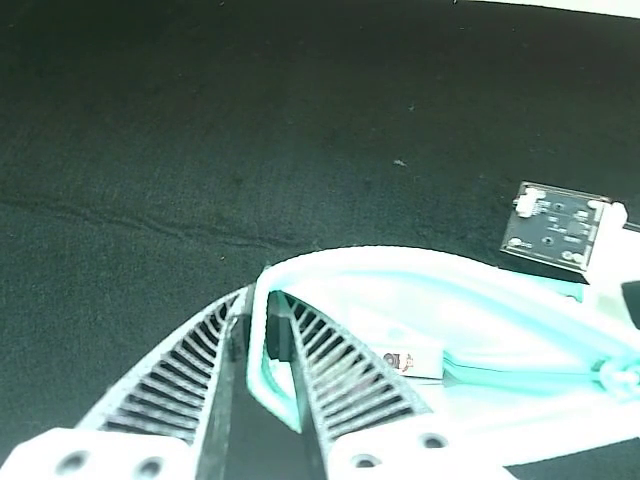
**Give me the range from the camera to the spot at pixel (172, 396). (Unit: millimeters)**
93 millimeters.

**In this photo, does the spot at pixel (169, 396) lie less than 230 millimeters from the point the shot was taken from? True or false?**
True.

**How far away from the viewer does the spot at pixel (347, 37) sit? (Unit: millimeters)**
404 millimeters.

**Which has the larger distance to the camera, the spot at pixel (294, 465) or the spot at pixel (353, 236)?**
The spot at pixel (353, 236).

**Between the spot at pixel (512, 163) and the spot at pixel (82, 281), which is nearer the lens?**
The spot at pixel (512, 163).

